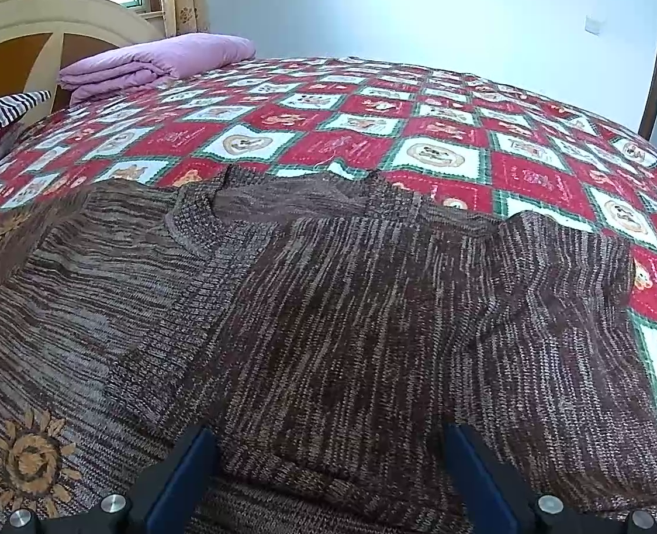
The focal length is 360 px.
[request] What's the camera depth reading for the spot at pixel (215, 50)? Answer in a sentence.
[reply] The camera depth at the spot at pixel (215, 50) is 37.8 inches.
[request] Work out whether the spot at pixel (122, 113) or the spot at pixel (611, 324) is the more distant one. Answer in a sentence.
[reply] Comparing the spot at pixel (611, 324) and the spot at pixel (122, 113), the more distant object is the spot at pixel (122, 113).
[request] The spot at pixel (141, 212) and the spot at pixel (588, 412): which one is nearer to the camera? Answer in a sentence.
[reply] Of the spot at pixel (141, 212) and the spot at pixel (588, 412), the lower depth value goes to the spot at pixel (588, 412).
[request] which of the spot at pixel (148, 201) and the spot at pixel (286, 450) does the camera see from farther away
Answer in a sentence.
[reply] For the spot at pixel (148, 201) versus the spot at pixel (286, 450), the deeper object is the spot at pixel (148, 201).
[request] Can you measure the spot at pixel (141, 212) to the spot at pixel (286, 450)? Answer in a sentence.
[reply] The direct distance between the spot at pixel (141, 212) and the spot at pixel (286, 450) works out to 8.3 inches.
